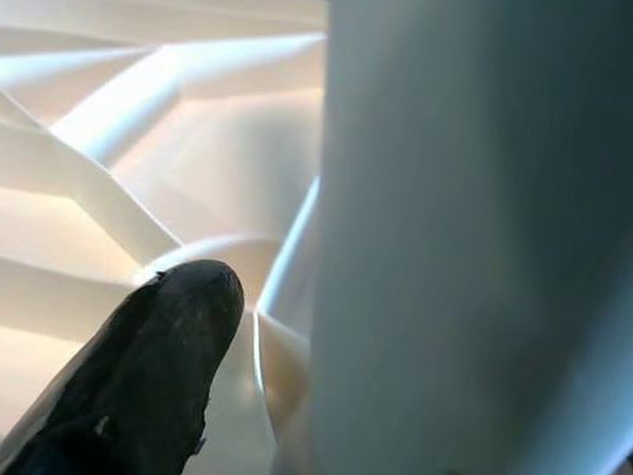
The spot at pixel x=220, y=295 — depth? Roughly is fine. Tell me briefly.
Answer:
Somewhere near 8 cm.
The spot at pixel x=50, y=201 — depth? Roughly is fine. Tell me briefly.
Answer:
Somewhere near 19 cm.
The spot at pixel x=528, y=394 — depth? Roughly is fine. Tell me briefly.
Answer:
Somewhere near 6 cm.
